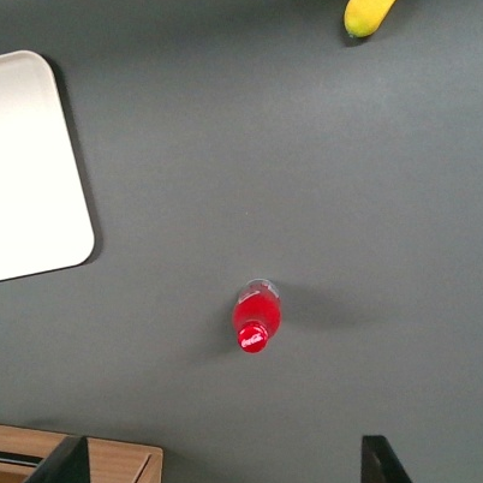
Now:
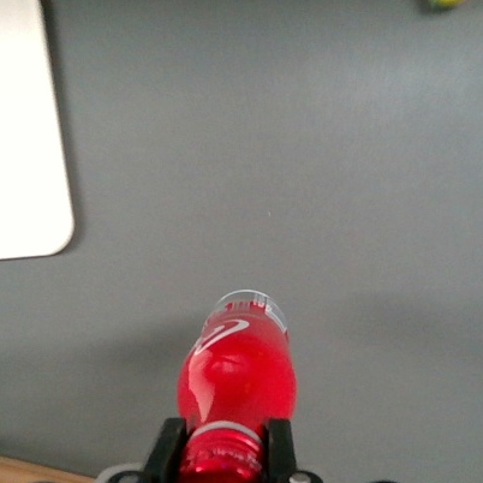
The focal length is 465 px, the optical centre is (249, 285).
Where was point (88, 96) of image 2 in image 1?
[96, 138]
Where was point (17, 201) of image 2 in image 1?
[49, 225]
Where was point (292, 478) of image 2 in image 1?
on the gripper
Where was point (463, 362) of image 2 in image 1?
[416, 314]
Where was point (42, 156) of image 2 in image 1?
[65, 189]
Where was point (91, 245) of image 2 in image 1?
[110, 254]
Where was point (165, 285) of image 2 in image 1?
[171, 279]
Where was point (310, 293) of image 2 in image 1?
[286, 272]
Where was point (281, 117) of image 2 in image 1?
[247, 137]
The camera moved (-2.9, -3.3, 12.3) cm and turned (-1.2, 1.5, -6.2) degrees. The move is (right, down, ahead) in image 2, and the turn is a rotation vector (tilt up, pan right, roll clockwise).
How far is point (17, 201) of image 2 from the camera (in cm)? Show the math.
Same point in image 1: (49, 225)
Lens distortion: small
Without the rotation = (49, 225) rotated by (1.2, -1.5, 6.2) degrees = (42, 192)
Parallax in x = 42 - 17 = 25 px
Pixels from centre = 42 - 249 = -207 px
Depth = (focal length * move right - pixels from centre * move ahead) / parallax = (465 * (-2.9) - (-207) * 12.3) / 25 = (-1348.5 - (-2546.1)) / 25 = 1197.6 / 25 = 47.9 cm
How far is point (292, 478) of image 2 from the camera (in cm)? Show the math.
Same point in image 1: it moves with the camera, so can't triangulate
Depth ~ 10.9 cm
